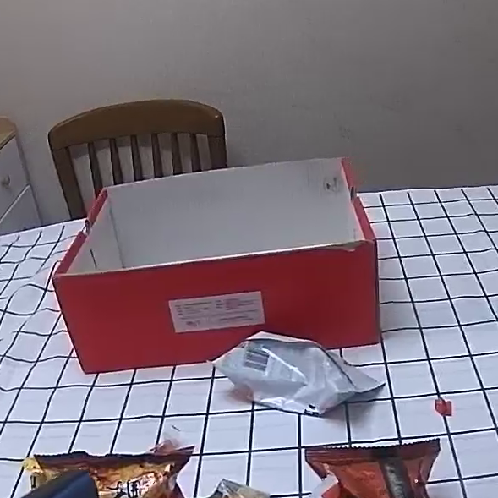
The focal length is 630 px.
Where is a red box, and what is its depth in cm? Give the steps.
Position in the image: (311, 270)
Edge pixels: (53, 282), (375, 248)
Size in pixels = √((375 − 53)² + (282 − 248)²) = 324 px
Physical size ≈ 27.5 cm
Distance = focal length × physical size ÷ size in pixels = 630 × 27.5 ÷ 324 = 53.5 cm
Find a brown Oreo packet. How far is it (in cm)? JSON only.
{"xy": [382, 484], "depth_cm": 36.2}
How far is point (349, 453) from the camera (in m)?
0.39
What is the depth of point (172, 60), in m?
1.33
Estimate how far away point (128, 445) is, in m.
0.49
